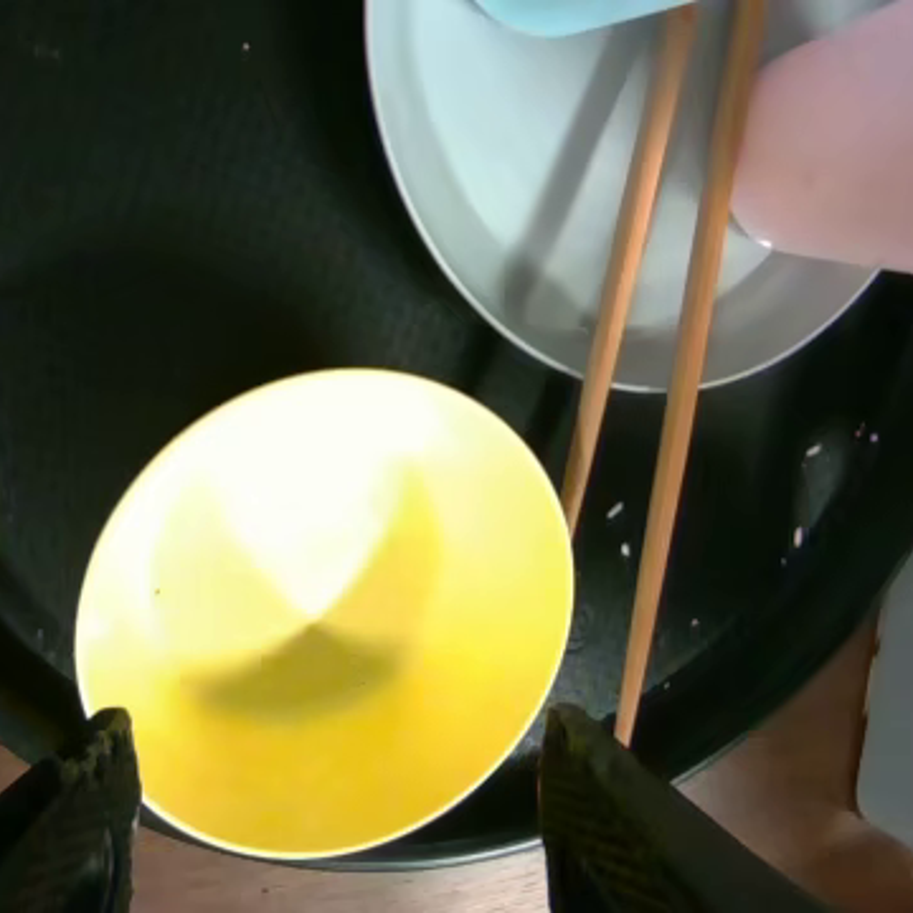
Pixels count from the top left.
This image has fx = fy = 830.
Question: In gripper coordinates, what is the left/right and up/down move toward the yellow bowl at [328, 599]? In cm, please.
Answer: left: 0.4, down: 7.0

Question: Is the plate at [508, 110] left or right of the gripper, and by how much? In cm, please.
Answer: right: 4.5

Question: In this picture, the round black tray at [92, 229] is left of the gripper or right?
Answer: left

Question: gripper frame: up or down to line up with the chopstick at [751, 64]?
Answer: up

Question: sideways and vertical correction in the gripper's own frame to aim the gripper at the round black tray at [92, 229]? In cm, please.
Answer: left: 6.2, up: 3.4

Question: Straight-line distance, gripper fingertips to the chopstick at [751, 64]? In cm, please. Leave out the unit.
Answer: 23.8

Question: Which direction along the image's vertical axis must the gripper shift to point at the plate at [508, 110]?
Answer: up

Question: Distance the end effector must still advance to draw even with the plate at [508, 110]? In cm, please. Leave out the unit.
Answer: 17.4

